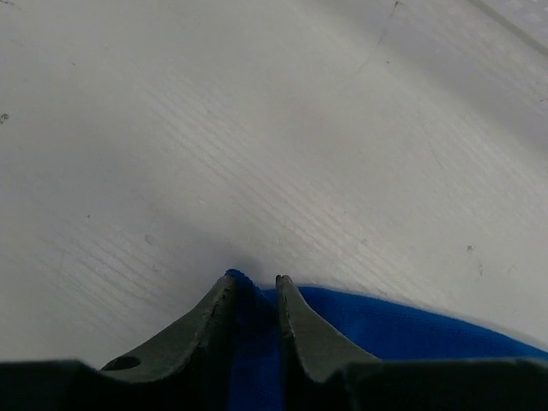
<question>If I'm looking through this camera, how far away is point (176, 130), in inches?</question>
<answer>6.8 inches</answer>
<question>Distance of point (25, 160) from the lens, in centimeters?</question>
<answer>16.4 centimeters</answer>
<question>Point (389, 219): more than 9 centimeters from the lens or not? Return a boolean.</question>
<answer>true</answer>
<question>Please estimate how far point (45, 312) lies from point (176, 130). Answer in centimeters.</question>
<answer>9.8 centimeters</answer>
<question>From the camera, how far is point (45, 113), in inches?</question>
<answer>6.5 inches</answer>
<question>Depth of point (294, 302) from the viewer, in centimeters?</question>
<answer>11.3 centimeters</answer>
